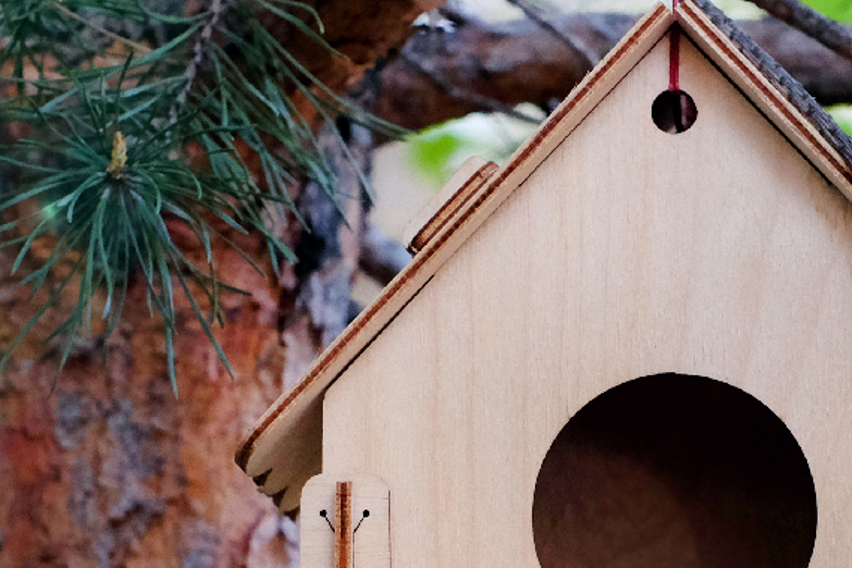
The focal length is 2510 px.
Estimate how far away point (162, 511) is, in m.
0.65
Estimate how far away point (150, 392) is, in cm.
65.6
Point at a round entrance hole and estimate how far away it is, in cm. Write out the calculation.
Position in the image: (673, 514)
Opposite edges: (532, 529), (812, 499)
Span in pixels = sqrt((812 - 532)^2 + (529 - 499)^2) = 282 px
Physical span ≈ 6.9 cm
Depth = focal length * physical span / span in pixels = 2510 * 6.9 / 282 = 61.4 cm
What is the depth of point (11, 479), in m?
0.65
